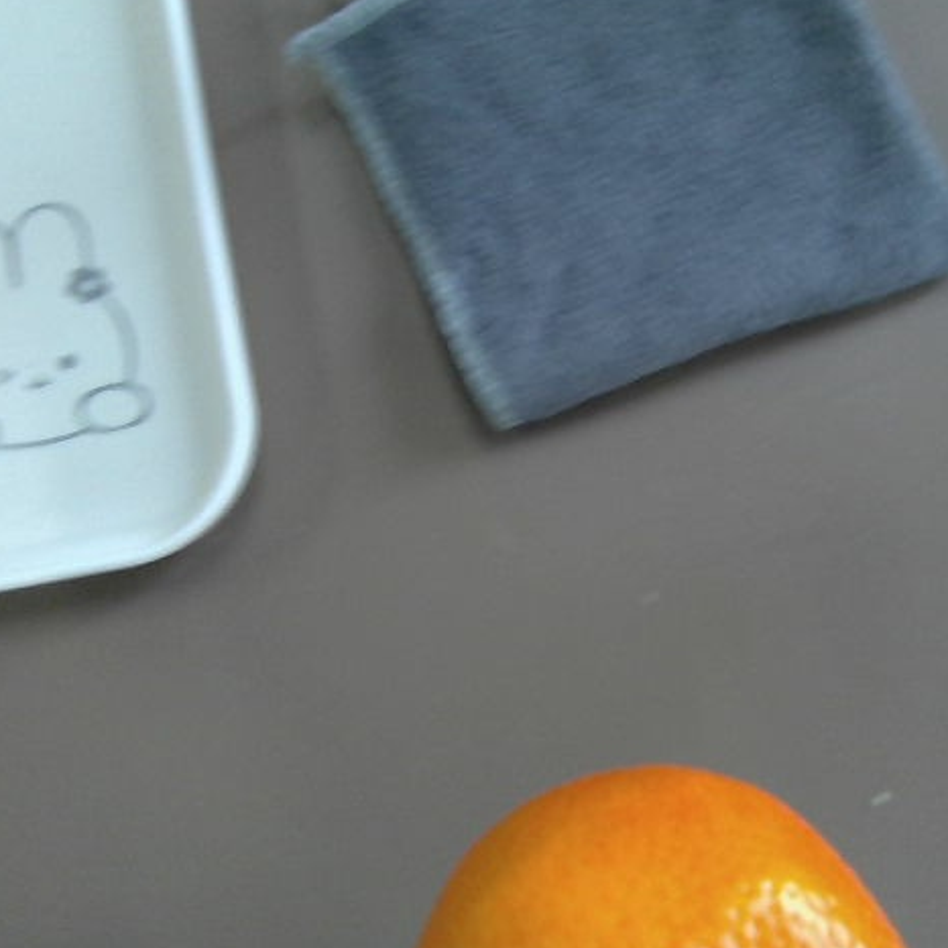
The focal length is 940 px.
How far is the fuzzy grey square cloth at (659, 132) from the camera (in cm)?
22.3
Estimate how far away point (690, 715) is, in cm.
21.6
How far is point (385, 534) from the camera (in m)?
0.225
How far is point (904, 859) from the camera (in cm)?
20.9
